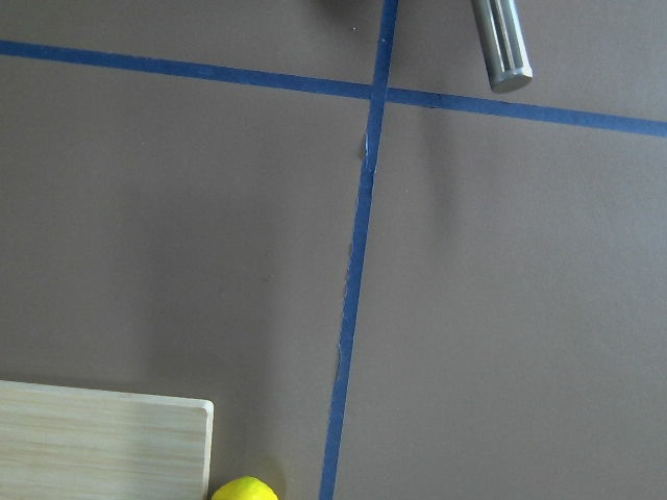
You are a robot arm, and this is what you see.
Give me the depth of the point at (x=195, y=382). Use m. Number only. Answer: 0.344
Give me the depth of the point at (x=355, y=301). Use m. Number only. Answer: 0.342
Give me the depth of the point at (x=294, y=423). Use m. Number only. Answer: 0.345
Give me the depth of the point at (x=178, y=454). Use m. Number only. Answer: 0.333
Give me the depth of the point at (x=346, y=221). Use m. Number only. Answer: 0.339
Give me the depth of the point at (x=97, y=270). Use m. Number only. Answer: 0.341
